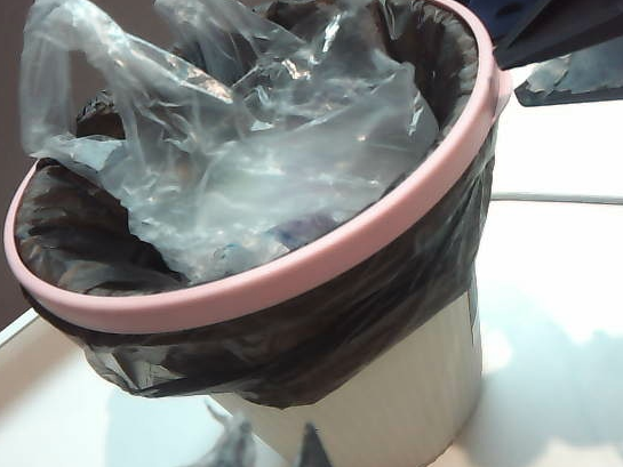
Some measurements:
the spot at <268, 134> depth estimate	7 inches
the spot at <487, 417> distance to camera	15 inches
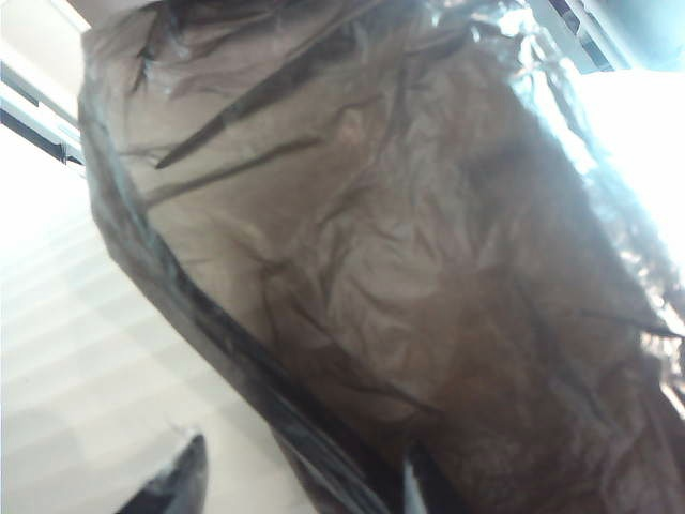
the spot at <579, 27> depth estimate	200 inches
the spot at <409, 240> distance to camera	4 inches
